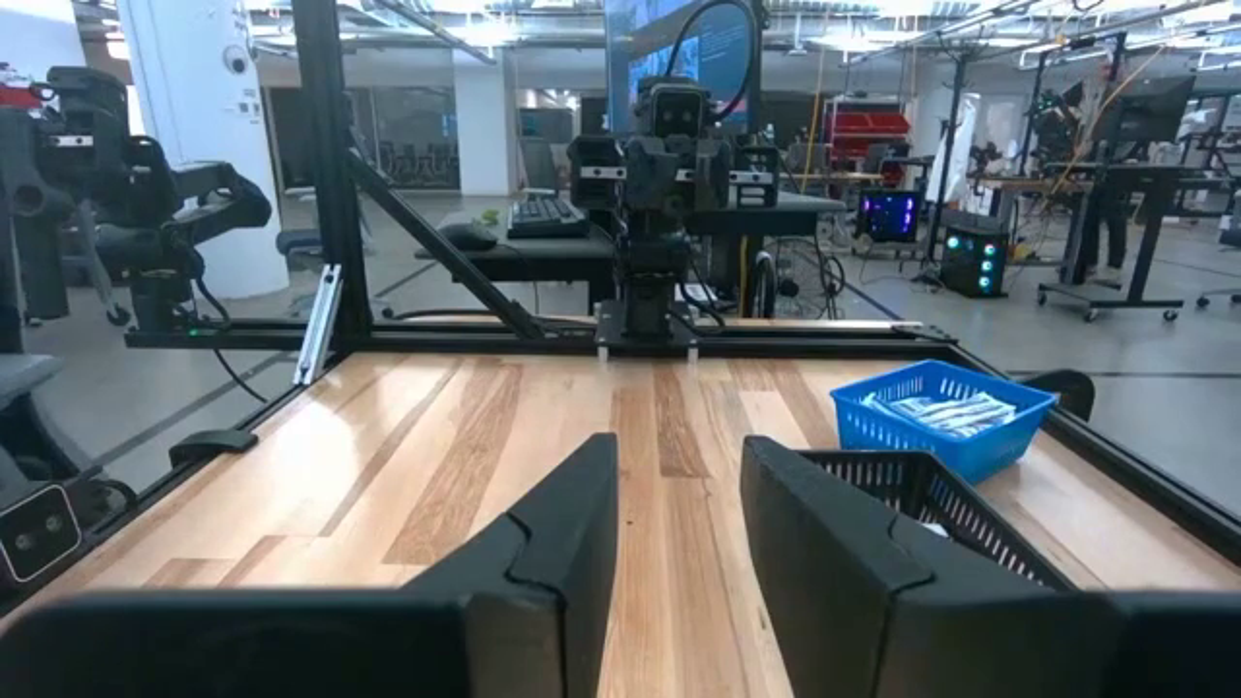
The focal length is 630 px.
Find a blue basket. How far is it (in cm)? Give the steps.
Position in the image: (980, 454)
Endpoints: (833, 389), (1030, 441)
Size in the image = √((1030 - 833)² + (441 - 389)²) = 204 px
Real size ≈ 15.2 cm
Depth = focal length · real size / size in the image = 630 · 15.2 / 204 = 46.9 cm
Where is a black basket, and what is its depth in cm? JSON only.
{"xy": [902, 477], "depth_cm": 41.7}
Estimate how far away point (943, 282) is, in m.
4.181
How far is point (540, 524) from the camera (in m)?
0.072
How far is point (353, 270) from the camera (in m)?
0.712
